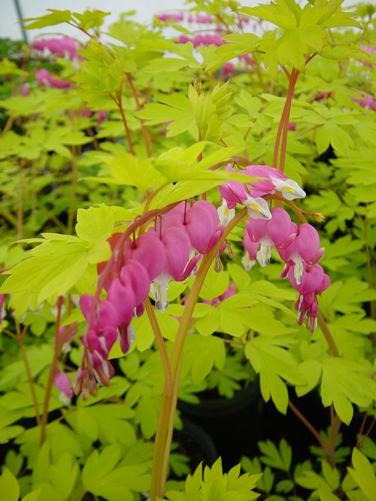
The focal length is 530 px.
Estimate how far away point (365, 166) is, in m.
0.312
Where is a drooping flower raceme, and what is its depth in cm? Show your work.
Position in the image: (137, 281)
Endpoints: (74, 387), (202, 200)
Apparent size = sqrt((202 - 74)^2 + (387 - 200)^2) = 227 px
Actual size: about 7.1 cm
Distance = focal length * actual size / apparent size = 530 * 7.1 / 227 = 16.6 cm
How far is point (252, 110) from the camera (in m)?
0.305
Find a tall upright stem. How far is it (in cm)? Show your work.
Position in the image: (284, 122)
Endpoints: (276, 168), (294, 68)
Apparent size = sqrt((294 - 276)^2 + (168 - 68)^2) = 102 px
Actual size: about 4.2 cm
Distance = focal length * actual size / apparent size = 530 * 4.2 / 102 = 21.8 cm
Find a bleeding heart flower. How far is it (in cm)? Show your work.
Position in the image: (171, 263)
Endpoints: (158, 309), (181, 227)
Apparent size = sqrt((181 - 158)^2 + (309 - 227)^2) = 85 px
Actual size: about 2.8 cm
Distance = focal length * actual size / apparent size = 530 * 2.8 / 85 = 17.5 cm
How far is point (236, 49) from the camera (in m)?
0.229
